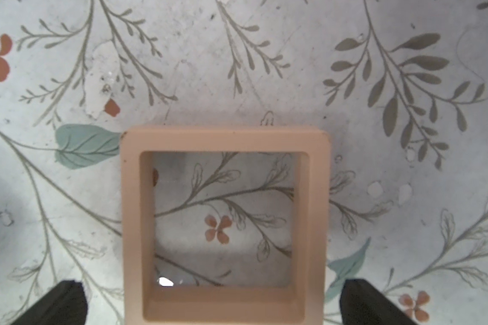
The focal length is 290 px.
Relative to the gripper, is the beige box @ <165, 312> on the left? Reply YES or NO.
YES
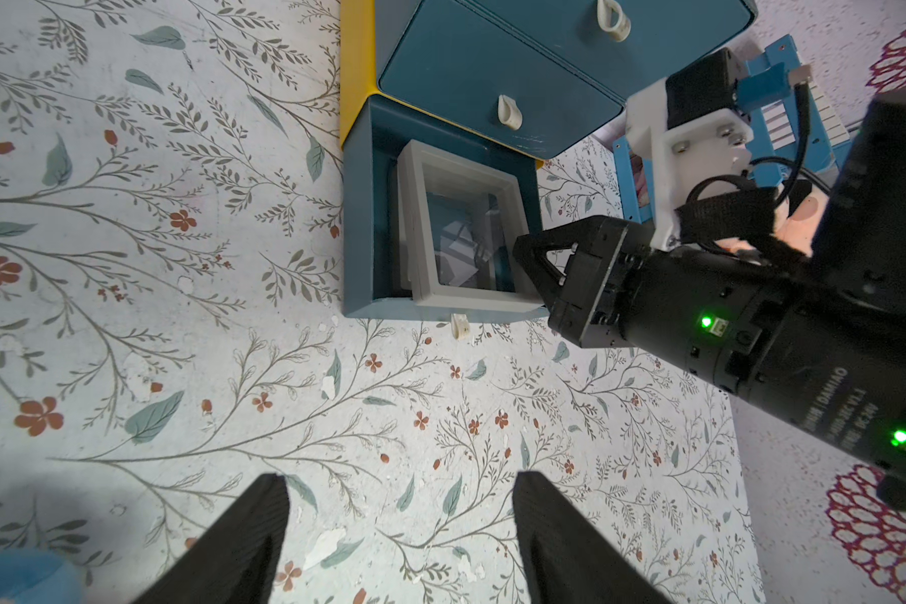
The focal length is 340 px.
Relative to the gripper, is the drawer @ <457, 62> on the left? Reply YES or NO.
NO
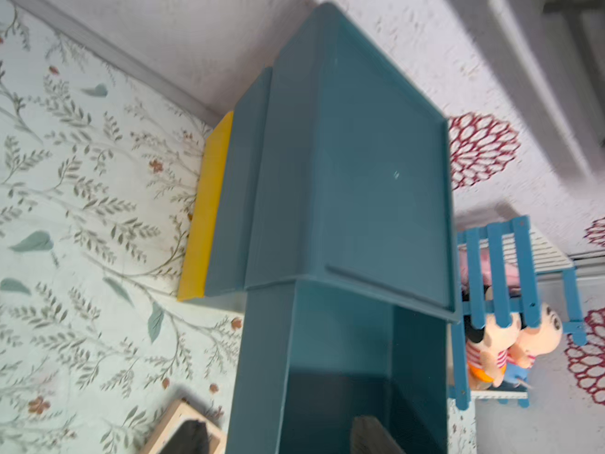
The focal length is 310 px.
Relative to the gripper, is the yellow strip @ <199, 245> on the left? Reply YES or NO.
YES
